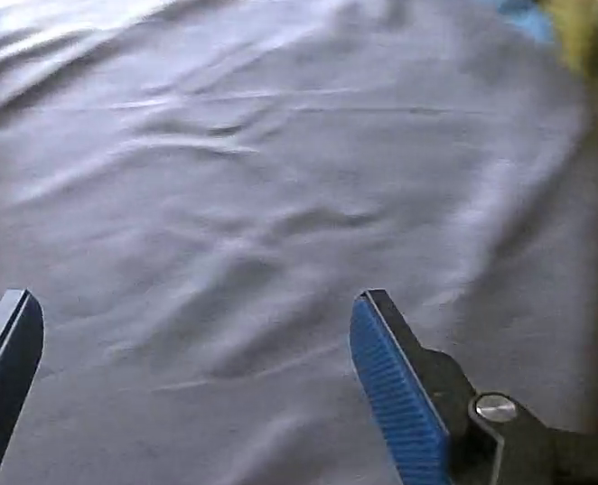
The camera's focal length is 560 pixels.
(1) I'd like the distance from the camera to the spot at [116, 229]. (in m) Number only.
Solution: 0.315
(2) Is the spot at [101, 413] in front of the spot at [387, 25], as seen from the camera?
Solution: Yes
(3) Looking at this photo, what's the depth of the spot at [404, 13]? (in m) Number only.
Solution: 0.399
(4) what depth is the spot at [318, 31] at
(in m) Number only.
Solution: 0.400
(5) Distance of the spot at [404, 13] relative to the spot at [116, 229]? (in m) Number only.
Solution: 0.269
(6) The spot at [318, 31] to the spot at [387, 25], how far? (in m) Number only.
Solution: 0.054
